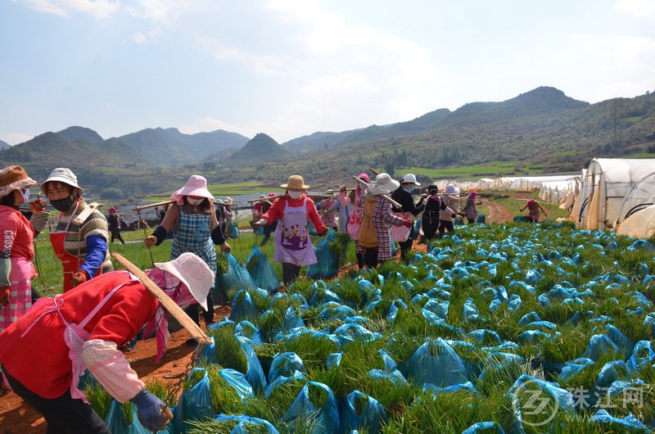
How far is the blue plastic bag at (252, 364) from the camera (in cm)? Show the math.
Opposite edges: (240, 335), (261, 392)
Real size ≈ 35.3 cm
Apparent size = √((261 − 240)² + (392 − 335)²) = 61 px
Focal length ≈ 380 px
Depth = focal length × real size ÷ apparent size = 380 × 35.3 ÷ 61 = 219.9 cm
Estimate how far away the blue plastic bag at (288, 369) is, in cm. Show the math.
Opposite edges: (268, 375), (303, 363)
Real size ≈ 21.0 cm
Apparent size = √((303 − 268)² + (375 − 363)²) = 37 px
Depth = focal length × real size ÷ apparent size = 380 × 21.0 ÷ 37 = 215.7 cm
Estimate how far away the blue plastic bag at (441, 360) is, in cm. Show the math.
Opposite edges: (406, 367), (466, 367)
Real size ≈ 32.5 cm
Apparent size = 466 − 406 = 60 px
Depth = focal length × real size ÷ apparent size = 380 × 32.5 ÷ 60 = 205.8 cm
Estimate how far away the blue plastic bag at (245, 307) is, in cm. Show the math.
Opposite edges: (241, 289), (241, 320)
Real size ≈ 29.5 cm
Apparent size = 320 − 289 = 31 px
Depth = focal length × real size ÷ apparent size = 380 × 29.5 ÷ 31 = 361.6 cm
